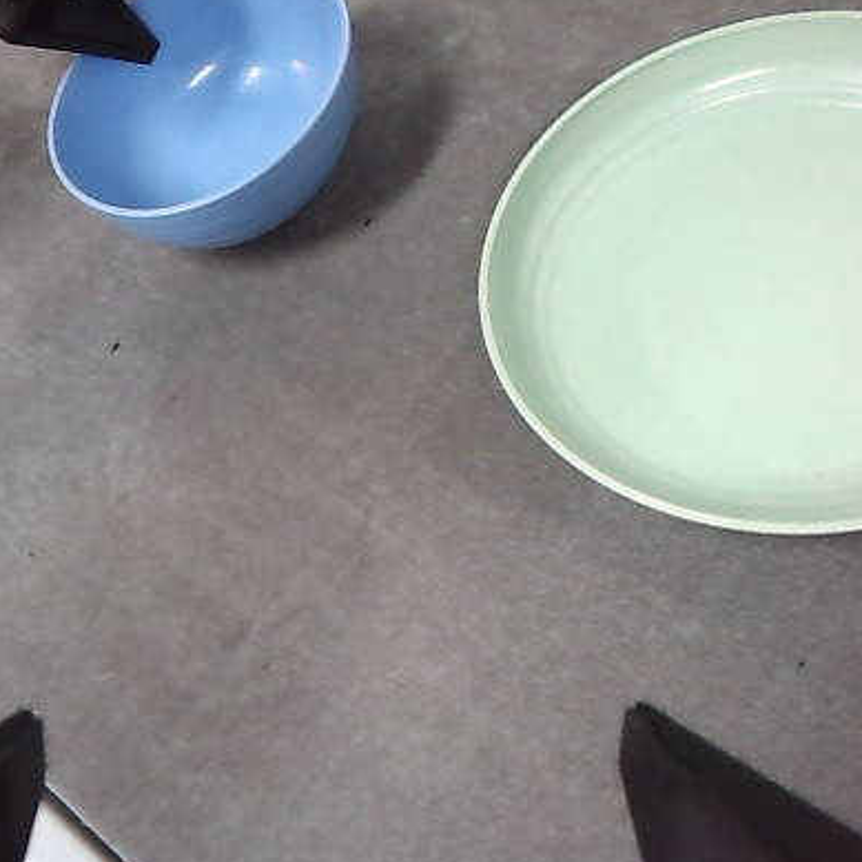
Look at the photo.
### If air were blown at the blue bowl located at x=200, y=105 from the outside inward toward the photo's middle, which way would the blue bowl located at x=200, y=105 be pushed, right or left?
right

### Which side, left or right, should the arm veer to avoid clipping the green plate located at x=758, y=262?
left

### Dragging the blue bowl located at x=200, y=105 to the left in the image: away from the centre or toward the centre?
away from the centre

